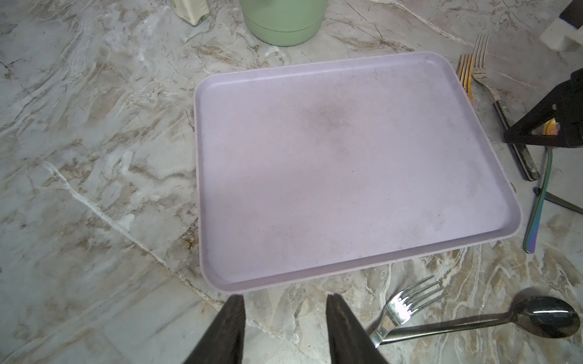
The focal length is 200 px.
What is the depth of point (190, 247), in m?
0.23
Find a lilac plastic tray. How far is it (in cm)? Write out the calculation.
Position in the image: (351, 173)
Endpoints: (199, 189), (484, 133)
Apparent span = sqrt((484 - 199)^2 + (189 - 133)^2) = 290 px
Actual span: about 39.2 cm
Distance = focal length * actual span / apparent span = 200 * 39.2 / 290 = 27.0 cm
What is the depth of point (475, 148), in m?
0.28
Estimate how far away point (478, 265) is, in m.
0.24
